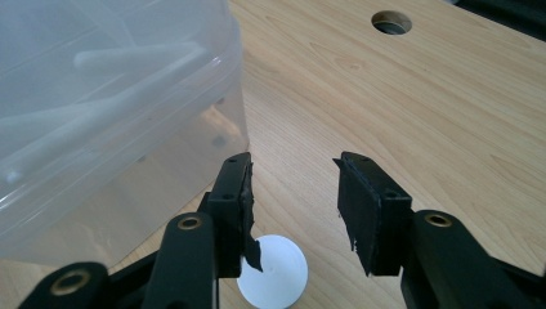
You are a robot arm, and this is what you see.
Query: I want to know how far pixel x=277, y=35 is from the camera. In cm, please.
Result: It's roughly 34.2 cm from the lens.
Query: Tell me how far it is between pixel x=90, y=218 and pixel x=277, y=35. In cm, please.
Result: Estimated: 28.0 cm.
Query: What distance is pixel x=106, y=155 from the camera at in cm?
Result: Around 13.7 cm.
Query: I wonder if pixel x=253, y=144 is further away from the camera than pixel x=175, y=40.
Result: Yep.
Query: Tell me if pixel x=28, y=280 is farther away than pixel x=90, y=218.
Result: Yep.
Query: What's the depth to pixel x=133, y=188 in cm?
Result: It's about 17.1 cm away.
